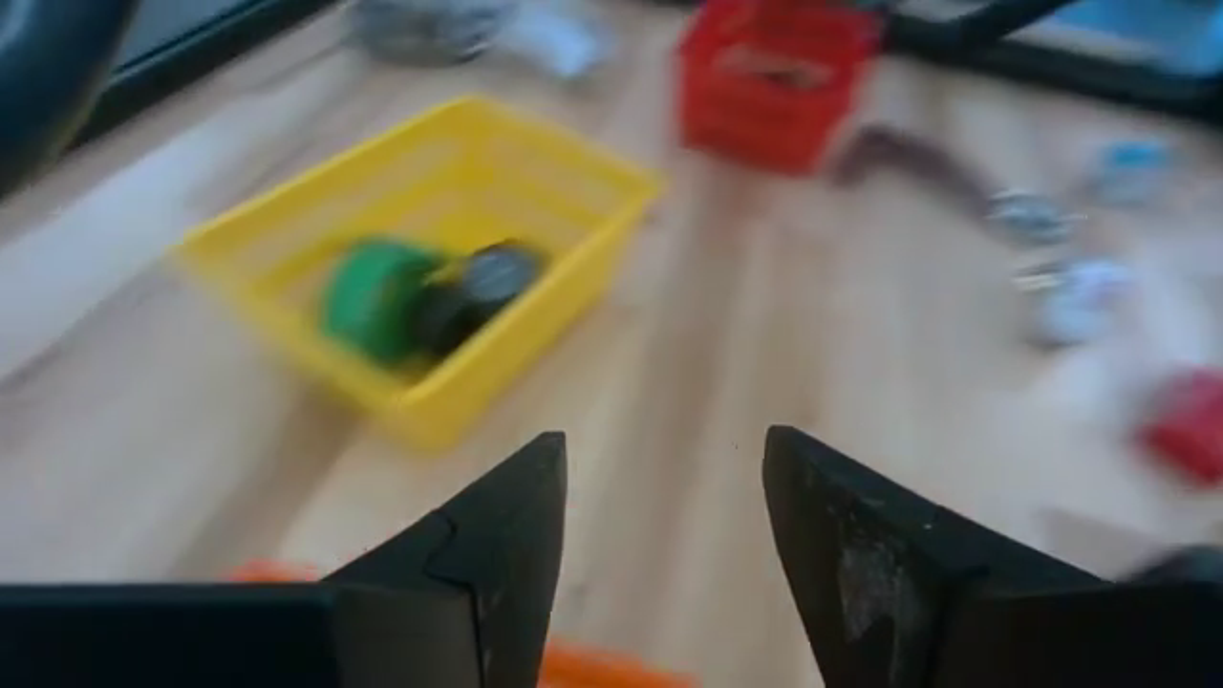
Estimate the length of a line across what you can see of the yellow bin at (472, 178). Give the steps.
Physical size: about 11.4 cm
Edges: (346, 151), (545, 345)
Size in the image = sqrt((545 - 346)^2 + (345 - 151)^2) = 278 px
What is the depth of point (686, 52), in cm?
38.0
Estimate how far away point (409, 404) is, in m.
0.180
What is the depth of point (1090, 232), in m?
0.387
